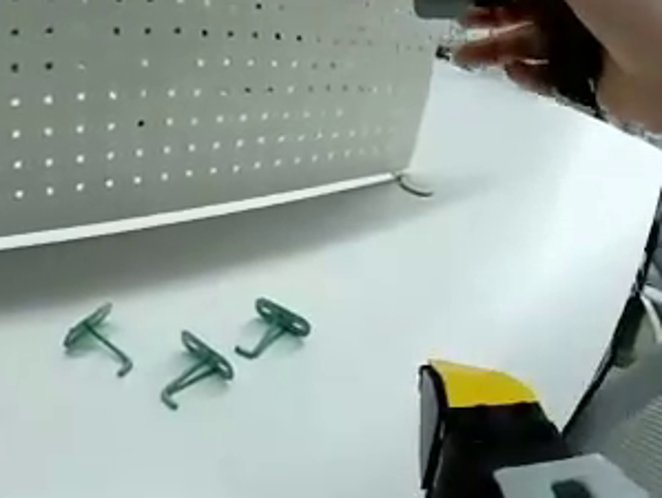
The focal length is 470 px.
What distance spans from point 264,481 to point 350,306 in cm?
17.6

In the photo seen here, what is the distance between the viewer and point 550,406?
1.076 feet

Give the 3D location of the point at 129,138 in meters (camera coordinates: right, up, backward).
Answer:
(-0.161, 0.088, -0.344)

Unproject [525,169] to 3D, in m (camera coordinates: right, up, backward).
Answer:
(0.372, 0.126, -0.819)

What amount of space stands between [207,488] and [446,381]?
0.167m

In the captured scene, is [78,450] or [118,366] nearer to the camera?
[78,450]

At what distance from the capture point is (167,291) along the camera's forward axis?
13.39 inches

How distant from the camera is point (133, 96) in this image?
32.6 centimetres

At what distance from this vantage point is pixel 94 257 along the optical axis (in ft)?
1.131

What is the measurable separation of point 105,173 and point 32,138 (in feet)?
0.235

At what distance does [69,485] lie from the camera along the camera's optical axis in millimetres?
191

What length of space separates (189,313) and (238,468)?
0.432 feet

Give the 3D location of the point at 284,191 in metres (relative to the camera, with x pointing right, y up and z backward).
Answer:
(-0.050, 0.062, -0.504)

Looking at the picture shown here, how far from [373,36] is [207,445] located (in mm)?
426

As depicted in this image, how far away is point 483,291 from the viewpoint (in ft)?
1.459

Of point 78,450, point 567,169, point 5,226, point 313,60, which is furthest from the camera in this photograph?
point 567,169

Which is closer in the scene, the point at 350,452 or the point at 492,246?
the point at 350,452

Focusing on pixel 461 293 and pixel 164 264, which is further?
pixel 461 293

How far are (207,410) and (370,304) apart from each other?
17.3cm

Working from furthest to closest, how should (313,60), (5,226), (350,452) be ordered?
1. (313,60)
2. (5,226)
3. (350,452)

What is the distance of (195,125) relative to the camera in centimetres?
38.2

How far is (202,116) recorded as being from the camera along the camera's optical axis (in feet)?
1.252

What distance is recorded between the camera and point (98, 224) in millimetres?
379
